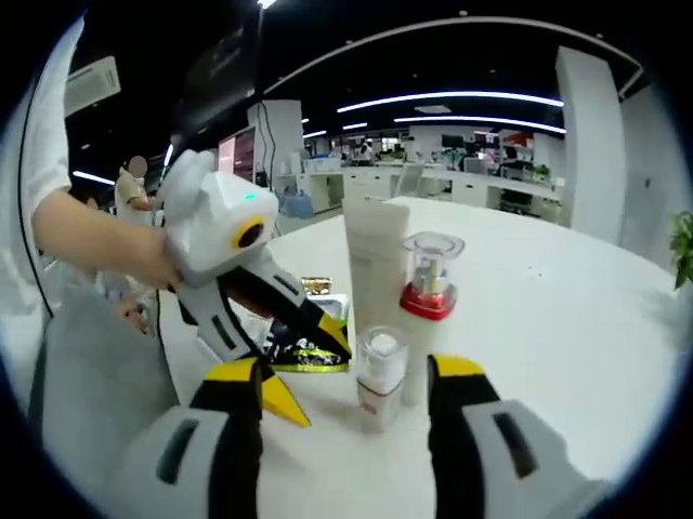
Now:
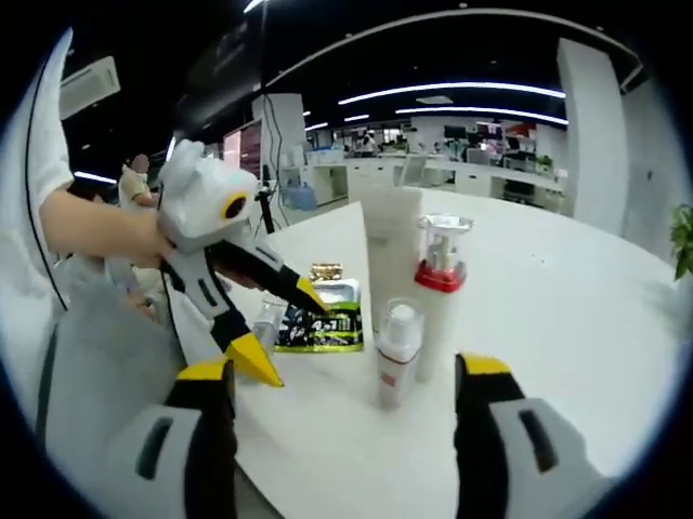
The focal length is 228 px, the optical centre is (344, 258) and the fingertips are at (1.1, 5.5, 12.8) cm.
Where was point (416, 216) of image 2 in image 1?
[403, 236]
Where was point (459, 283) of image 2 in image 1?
[448, 310]
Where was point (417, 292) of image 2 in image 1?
[402, 318]
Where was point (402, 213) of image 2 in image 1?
[388, 232]
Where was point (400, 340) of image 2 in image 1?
[380, 372]
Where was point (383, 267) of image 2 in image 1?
[367, 289]
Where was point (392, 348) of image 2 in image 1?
[372, 380]
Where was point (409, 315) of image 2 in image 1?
[391, 345]
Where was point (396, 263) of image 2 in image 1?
[381, 285]
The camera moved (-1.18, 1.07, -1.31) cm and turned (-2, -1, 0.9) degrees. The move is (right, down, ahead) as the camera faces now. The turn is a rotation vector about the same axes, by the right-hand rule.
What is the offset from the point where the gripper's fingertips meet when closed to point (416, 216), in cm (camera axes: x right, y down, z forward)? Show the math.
Match in image 1: (403, 236)
Lens distortion: too large to triangulate
Depth ≈ 16.6 cm
Right of the camera ≈ 5.5 cm
Down from the camera ≈ -3.2 cm
From the fingertips = (right, down, depth) − fingertips = (5.5, -3.2, 16.6) − (1.1, 5.5, 12.8) = (4.4, -8.7, 3.8) cm
Would closing now pinch that exact spot? no
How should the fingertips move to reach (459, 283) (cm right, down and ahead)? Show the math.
Match in image 1: (448, 310)
Lens distortion: too large to triangulate
Depth ≈ 15.8 cm
Right of the camera ≈ 8.8 cm
Down from the camera ≈ 2.0 cm
From the fingertips = (right, down, depth) − fingertips = (8.8, 2.0, 15.8) − (1.1, 5.5, 12.8) = (7.7, -3.5, 3.0) cm
Would closing now pinch that exact spot? no
